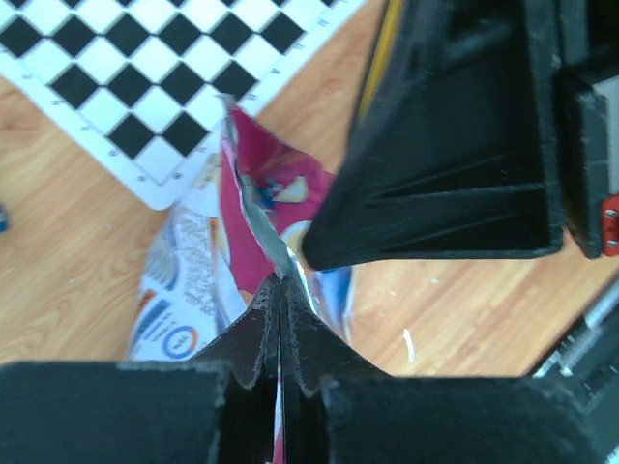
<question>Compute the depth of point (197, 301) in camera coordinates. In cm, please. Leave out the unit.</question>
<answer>28.1</answer>
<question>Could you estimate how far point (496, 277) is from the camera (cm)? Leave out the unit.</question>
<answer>45.5</answer>
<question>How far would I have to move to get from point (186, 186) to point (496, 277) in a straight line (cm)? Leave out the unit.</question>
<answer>33.8</answer>
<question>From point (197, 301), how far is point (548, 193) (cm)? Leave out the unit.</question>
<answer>22.6</answer>
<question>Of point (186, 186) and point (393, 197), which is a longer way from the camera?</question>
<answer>point (186, 186)</answer>
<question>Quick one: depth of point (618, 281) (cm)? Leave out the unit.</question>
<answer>47.4</answer>
